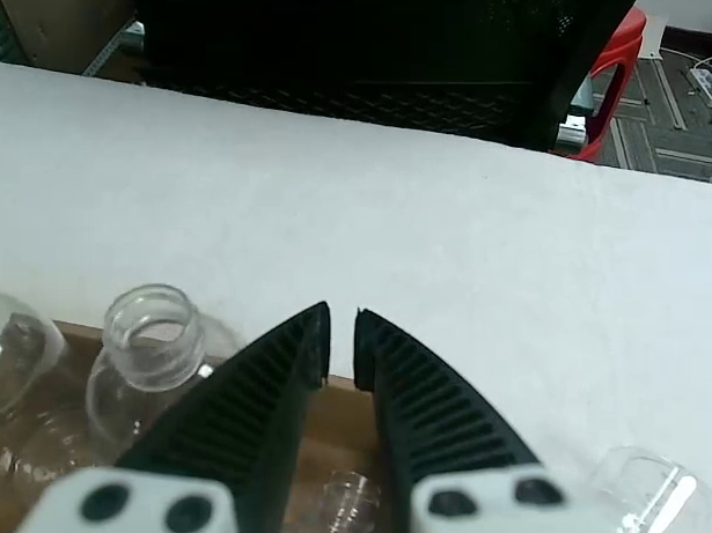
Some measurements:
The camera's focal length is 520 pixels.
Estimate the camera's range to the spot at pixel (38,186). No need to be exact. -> That's 29 centimetres.
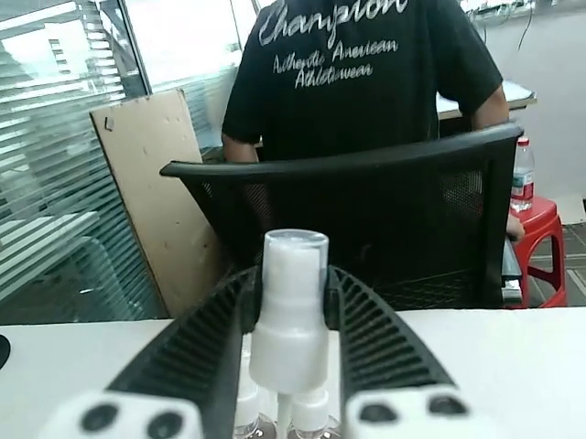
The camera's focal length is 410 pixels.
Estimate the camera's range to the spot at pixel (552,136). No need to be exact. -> That's 181 centimetres.
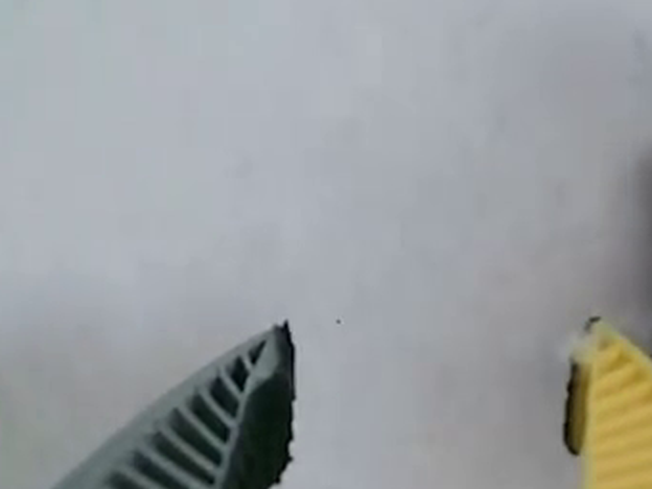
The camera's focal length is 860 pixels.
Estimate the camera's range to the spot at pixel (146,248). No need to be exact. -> That's 24 centimetres.
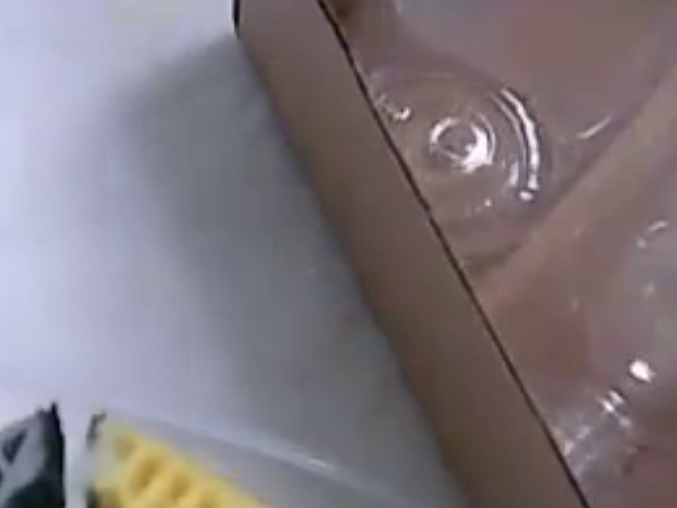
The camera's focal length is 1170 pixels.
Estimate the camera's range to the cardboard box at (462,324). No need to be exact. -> That's 18 centimetres.
